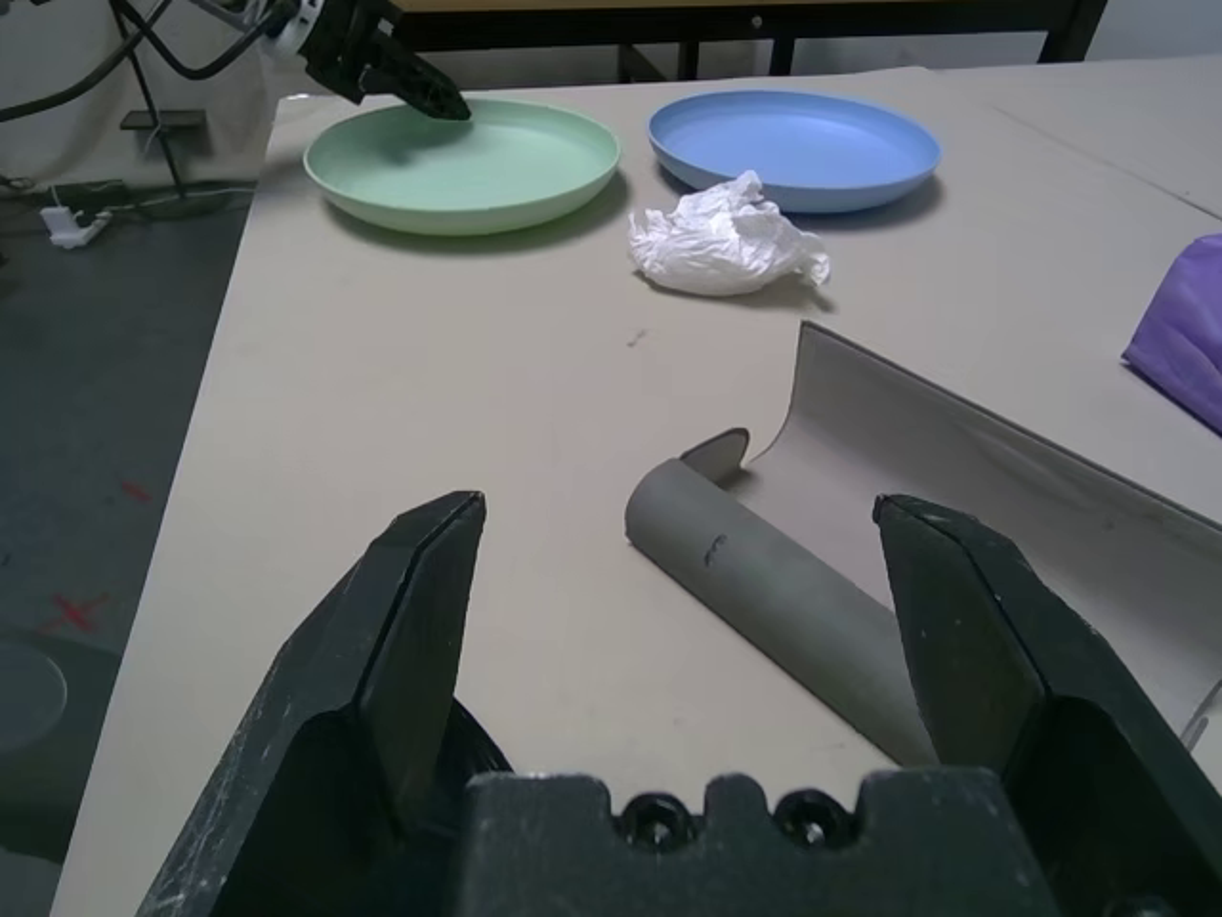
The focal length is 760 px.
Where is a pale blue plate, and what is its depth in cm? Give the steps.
Pixel: (825, 153)
Edge pixels: (652, 136), (935, 167)
Apparent size = sqrt((935 - 652)^2 + (167 - 136)^2) = 285 px
Real size ≈ 18.2 cm
Distance = focal length * real size / apparent size = 760 * 18.2 / 285 = 48.5 cm
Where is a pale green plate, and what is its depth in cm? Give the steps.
Pixel: (524, 163)
Edge pixels: (306, 167), (615, 167)
Apparent size = 615 - 306 = 309 px
Real size ≈ 18.8 cm
Distance = focal length * real size / apparent size = 760 * 18.8 / 309 = 46.2 cm
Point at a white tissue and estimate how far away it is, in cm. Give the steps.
Pixel: (728, 243)
Edge pixels: (631, 245), (792, 227)
Apparent size = sqrt((792 - 631)^2 + (245 - 227)^2) = 162 px
Real size ≈ 7.9 cm
Distance = focal length * real size / apparent size = 760 * 7.9 / 162 = 37.1 cm
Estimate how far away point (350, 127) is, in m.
0.483
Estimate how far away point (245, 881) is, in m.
0.063
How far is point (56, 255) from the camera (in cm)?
202.7
